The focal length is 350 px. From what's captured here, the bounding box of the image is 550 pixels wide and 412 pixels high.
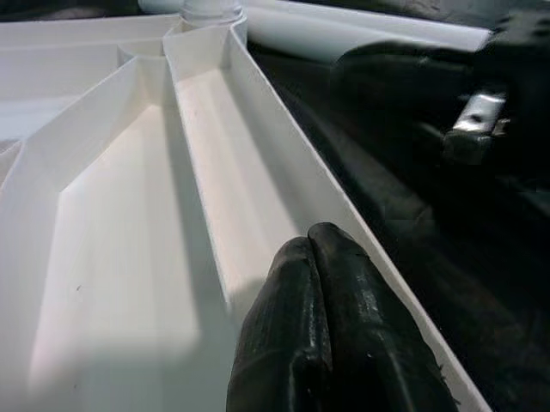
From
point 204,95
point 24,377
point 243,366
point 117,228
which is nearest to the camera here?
point 243,366

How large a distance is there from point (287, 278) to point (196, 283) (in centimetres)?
6.3

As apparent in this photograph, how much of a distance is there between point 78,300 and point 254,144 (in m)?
0.104

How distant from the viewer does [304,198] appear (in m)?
0.141

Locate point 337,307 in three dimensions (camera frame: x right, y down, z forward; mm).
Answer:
(11, 19, 65)

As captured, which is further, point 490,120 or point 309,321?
point 490,120

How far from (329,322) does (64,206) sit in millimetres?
138

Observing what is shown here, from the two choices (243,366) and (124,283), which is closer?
(243,366)

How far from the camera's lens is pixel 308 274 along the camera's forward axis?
71 millimetres

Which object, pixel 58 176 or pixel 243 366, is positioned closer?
pixel 243 366

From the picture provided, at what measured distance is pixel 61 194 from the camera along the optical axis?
15.7 cm

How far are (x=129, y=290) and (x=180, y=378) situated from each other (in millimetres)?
39

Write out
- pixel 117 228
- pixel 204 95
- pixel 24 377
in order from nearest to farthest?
pixel 24 377 < pixel 117 228 < pixel 204 95

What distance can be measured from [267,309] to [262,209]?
3.33 inches

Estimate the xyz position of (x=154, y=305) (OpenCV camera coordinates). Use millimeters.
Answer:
(-43, 34, 120)

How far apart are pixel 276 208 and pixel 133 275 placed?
6.1 cm

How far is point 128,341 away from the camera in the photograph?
112mm

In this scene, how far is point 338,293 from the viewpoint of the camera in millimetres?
67

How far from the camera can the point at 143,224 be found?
14.6 centimetres

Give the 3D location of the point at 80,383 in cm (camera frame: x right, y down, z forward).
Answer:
(-5.9, 5.3, 10.4)

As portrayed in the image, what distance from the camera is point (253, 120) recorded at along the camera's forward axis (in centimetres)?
19.0

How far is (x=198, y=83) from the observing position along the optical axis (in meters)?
0.219

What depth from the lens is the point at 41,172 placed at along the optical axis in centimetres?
14.6
